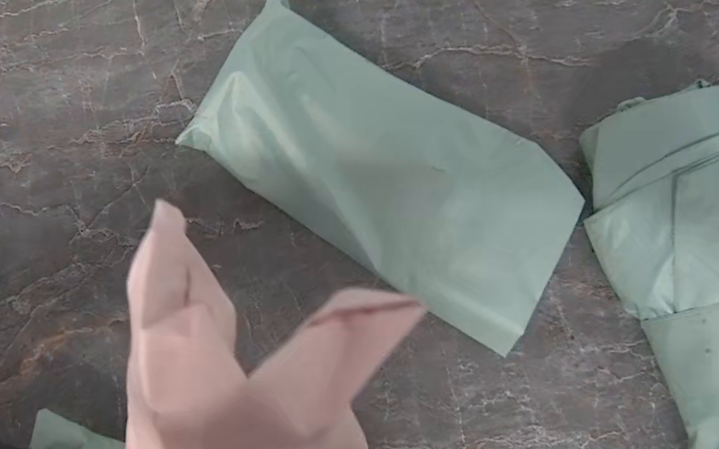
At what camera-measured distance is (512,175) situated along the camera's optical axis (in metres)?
0.283

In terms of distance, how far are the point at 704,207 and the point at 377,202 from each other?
123 millimetres

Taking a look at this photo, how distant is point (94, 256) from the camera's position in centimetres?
30.0

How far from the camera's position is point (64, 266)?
299mm

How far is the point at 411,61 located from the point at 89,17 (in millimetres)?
180

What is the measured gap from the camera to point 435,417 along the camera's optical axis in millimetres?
284

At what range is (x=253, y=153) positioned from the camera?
288 mm

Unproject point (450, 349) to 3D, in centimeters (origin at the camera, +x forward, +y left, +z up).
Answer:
(29.0, -3.9, -5.3)

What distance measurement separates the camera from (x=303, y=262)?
30.0 cm

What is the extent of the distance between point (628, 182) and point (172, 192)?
0.676 feet

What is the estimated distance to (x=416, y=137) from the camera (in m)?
0.284

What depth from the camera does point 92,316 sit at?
29.3cm

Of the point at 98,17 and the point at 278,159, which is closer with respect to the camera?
the point at 278,159

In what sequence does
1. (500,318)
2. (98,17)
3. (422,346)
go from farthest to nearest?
(98,17)
(422,346)
(500,318)

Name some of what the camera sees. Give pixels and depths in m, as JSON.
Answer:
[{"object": "mint sleeve", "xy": [377, 185], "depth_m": 0.281}]

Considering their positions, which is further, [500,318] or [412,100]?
[412,100]

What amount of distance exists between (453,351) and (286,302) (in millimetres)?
79

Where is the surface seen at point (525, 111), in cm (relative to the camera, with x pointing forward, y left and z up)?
(31.5, -7.7, 5.1)
